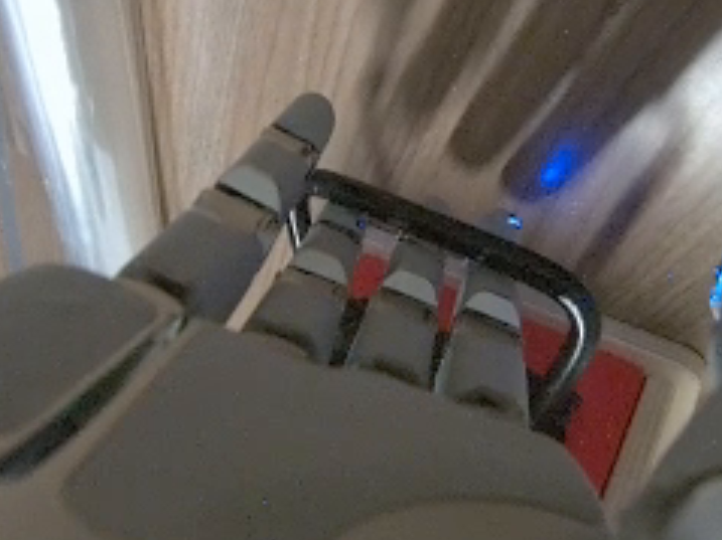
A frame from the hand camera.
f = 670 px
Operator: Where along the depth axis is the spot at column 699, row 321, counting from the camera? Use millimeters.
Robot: 201
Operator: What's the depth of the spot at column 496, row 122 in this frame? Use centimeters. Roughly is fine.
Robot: 20
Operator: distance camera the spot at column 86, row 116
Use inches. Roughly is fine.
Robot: 11
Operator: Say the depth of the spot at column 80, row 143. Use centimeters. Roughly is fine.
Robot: 30
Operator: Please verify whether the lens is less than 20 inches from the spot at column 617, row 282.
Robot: yes
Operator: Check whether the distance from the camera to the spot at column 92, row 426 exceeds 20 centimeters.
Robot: no
